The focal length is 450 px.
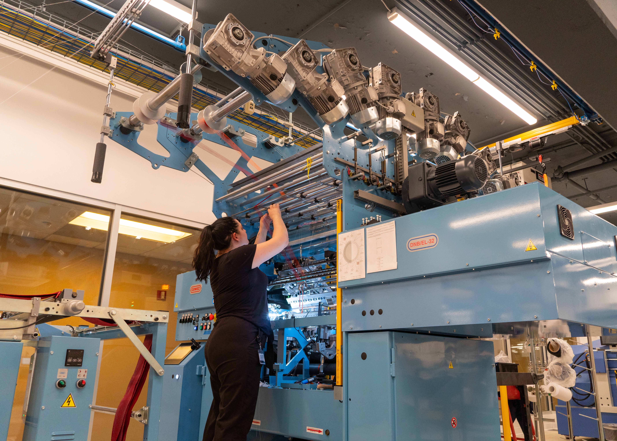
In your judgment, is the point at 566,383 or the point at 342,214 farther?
the point at 566,383

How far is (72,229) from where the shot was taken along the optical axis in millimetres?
4820

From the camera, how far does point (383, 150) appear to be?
10.2ft

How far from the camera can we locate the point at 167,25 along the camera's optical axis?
4.96m

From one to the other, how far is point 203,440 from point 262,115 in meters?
3.67

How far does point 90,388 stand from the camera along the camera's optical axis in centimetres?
282

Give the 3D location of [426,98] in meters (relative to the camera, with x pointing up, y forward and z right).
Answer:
(0.94, 3.47, 0.92)

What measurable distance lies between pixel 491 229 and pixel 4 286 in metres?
4.41

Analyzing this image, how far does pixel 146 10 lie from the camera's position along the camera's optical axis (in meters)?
4.78

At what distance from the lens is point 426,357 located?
2.43 metres

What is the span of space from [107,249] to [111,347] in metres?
1.08

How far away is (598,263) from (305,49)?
1.98 m

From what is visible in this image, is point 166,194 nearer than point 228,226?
No

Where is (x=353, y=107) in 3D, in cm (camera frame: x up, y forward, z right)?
(73, 290, 29)

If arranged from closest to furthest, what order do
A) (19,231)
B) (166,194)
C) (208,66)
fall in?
(208,66) → (19,231) → (166,194)

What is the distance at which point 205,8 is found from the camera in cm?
466

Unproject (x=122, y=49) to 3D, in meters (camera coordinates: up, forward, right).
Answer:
(1.93, 5.05, -2.11)

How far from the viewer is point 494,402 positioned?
279 cm

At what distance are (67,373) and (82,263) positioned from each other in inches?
91.1

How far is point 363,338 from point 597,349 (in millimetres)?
5248

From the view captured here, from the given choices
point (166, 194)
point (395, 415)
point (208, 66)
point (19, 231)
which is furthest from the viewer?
point (166, 194)

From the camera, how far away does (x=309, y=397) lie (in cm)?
272

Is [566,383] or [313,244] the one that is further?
[566,383]
